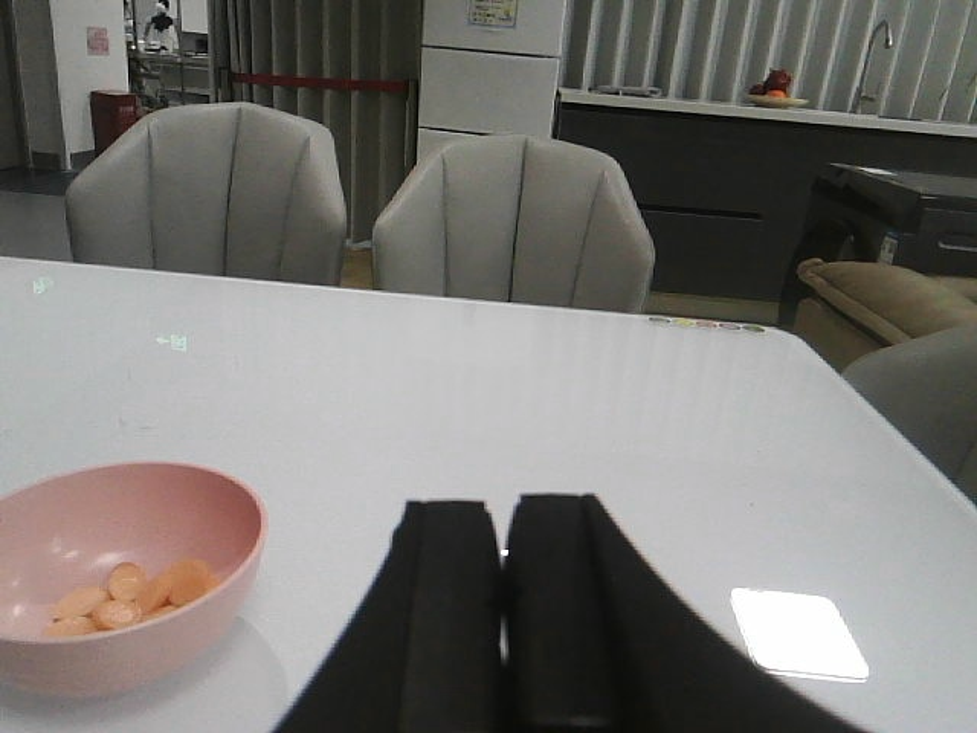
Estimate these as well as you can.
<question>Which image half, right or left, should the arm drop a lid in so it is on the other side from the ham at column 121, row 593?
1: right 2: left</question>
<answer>1</answer>
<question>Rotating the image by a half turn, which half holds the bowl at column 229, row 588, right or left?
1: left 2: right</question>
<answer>2</answer>
